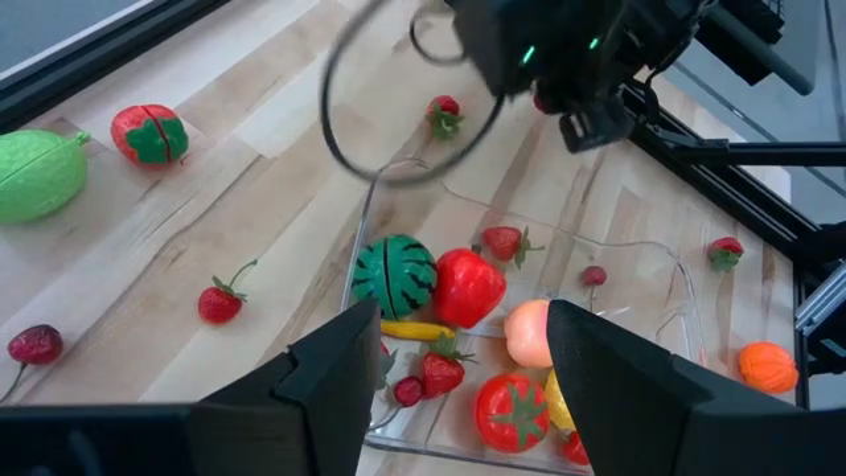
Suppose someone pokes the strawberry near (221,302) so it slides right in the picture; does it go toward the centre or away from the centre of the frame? toward the centre
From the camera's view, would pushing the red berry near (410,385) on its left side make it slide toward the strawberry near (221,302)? no
